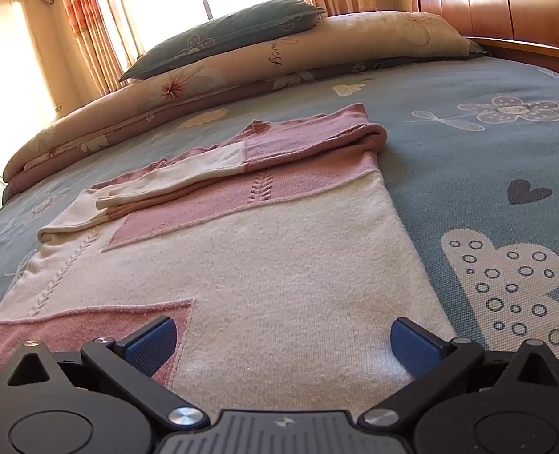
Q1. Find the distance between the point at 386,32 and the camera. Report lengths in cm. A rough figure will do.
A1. It's roughly 80 cm from the lens.

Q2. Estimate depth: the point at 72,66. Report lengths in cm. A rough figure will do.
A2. 224 cm.

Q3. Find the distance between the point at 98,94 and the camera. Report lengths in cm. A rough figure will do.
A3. 236 cm from the camera.

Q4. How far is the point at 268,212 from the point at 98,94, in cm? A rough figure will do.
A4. About 283 cm apart.

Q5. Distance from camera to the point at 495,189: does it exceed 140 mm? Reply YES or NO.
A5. YES

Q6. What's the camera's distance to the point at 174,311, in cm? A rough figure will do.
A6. I'd estimate 20 cm.

